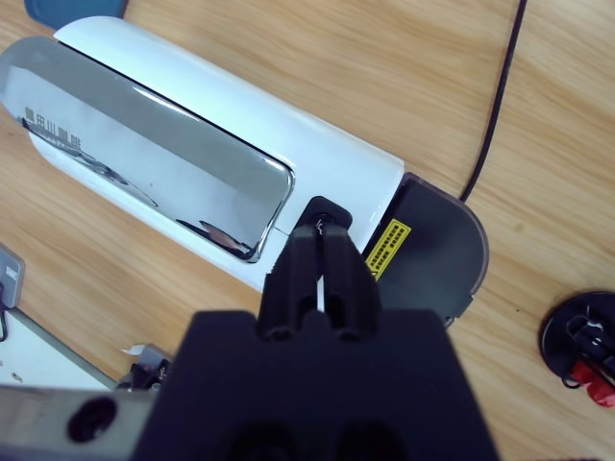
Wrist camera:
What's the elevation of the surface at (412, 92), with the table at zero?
0 millimetres
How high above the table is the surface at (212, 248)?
215 millimetres
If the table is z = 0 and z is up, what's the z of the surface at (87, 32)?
209 millimetres
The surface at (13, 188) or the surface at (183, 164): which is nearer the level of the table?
the surface at (13, 188)
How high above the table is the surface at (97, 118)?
222 millimetres
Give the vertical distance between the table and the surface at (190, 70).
204 millimetres
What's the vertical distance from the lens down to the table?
341 millimetres
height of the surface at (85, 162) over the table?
218 millimetres
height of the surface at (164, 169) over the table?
221 millimetres
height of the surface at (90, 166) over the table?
218 millimetres
